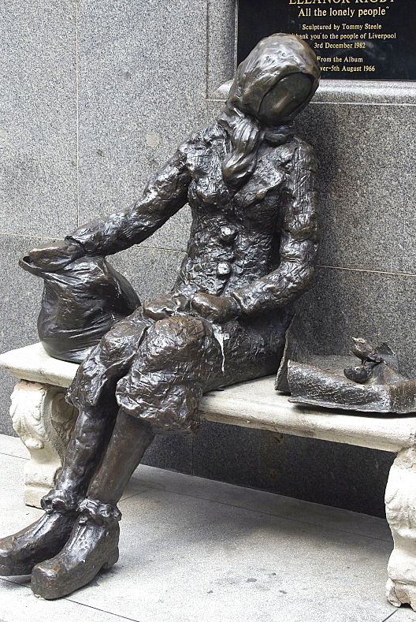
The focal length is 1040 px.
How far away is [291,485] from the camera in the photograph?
16.8 feet

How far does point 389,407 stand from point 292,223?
0.93m

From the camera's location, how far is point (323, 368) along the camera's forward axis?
13.9 ft

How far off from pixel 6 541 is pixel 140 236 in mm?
1529

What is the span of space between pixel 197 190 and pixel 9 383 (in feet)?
6.72

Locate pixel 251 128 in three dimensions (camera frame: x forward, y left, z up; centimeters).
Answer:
(447, -19, 78)

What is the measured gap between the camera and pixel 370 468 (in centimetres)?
485

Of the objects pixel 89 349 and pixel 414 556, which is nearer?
pixel 414 556

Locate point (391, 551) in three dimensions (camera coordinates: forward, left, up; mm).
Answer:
(4441, -783, -1027)

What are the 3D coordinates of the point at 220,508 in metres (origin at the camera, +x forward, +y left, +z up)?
(4.92, -0.06, -0.93)

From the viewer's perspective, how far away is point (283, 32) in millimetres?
4844

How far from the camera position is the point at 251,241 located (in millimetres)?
4570

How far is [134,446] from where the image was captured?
160 inches

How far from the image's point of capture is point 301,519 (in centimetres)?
479

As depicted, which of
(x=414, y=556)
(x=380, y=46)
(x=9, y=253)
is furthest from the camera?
(x=9, y=253)

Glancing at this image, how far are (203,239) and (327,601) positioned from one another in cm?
166

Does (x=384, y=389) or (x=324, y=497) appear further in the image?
(x=324, y=497)

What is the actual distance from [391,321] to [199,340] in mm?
1066

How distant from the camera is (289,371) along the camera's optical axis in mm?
4053

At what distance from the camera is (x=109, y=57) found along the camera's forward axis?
5343 millimetres

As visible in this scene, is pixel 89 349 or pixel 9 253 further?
pixel 9 253

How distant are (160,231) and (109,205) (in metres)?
0.34

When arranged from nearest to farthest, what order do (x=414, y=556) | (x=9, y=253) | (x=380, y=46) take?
1. (x=414, y=556)
2. (x=380, y=46)
3. (x=9, y=253)
